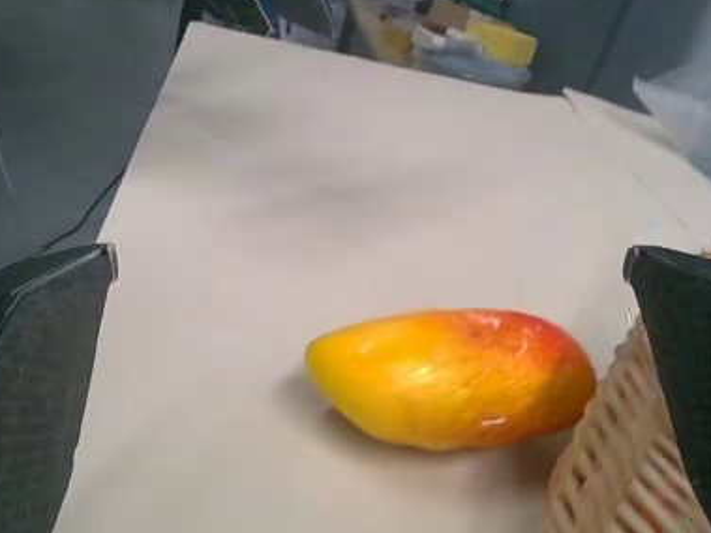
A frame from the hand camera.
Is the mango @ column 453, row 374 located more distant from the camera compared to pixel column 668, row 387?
yep
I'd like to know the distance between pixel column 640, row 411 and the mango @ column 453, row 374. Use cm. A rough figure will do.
approximately 7 centimetres
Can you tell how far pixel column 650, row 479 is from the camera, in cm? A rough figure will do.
approximately 20 centimetres
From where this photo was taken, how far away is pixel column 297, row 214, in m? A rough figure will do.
approximately 0.43 metres
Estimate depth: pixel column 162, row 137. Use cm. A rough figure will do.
approximately 48 centimetres
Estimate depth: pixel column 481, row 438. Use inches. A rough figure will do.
approximately 10 inches
